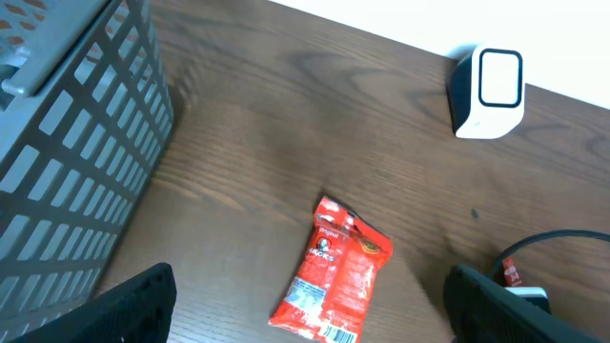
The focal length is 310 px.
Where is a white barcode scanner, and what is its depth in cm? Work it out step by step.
Location: (486, 86)
Opposite edges: (485, 46), (485, 138)
Span in pixels = 138 - 46 = 92 px
Real span ≈ 14.0 cm
Distance = focal length × real span / span in pixels = 310 × 14.0 / 92 = 47.2 cm
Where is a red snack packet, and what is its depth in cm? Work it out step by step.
Location: (320, 312)
Opposite edges: (302, 262), (372, 292)
Span in pixels = √((372 - 302)² + (292 - 262)²) = 76 px
Real span ≈ 9.3 cm
Distance = focal length × real span / span in pixels = 310 × 9.3 / 76 = 37.9 cm
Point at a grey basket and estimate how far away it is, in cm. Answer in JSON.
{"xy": [88, 113], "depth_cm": 20.2}
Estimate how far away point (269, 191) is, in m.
0.42
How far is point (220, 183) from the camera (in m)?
0.42
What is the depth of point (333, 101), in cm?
48.4
